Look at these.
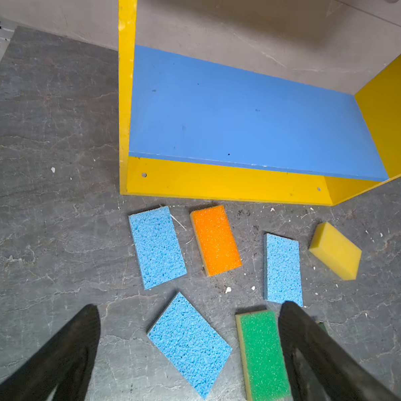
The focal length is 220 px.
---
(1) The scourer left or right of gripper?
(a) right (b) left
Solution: (a)
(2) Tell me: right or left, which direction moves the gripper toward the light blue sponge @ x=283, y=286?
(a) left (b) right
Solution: (b)
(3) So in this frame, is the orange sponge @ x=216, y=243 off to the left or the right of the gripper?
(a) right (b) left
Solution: (a)
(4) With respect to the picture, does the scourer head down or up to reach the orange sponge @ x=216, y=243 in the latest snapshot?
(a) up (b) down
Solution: (a)
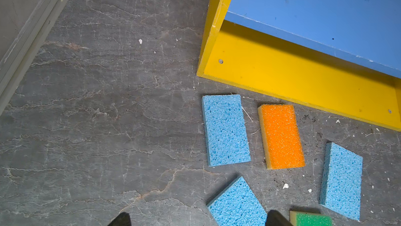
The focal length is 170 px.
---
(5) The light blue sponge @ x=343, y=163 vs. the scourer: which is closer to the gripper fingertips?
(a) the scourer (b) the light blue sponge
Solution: (a)
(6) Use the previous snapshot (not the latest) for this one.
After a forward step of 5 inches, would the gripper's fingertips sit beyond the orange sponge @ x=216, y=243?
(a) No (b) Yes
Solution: (a)
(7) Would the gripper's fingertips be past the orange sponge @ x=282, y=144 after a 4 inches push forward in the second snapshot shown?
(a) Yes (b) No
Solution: (b)
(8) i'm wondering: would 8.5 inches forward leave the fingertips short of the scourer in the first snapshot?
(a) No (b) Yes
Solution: (a)
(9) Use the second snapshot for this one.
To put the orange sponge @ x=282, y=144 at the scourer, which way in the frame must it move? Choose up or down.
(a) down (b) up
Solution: (a)
